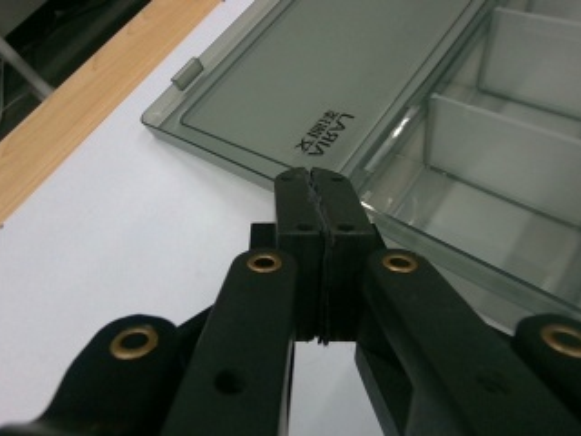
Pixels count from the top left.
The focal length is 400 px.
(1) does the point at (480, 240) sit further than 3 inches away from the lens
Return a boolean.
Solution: true
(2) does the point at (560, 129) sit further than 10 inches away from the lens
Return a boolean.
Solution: false
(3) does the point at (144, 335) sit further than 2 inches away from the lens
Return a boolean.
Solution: true
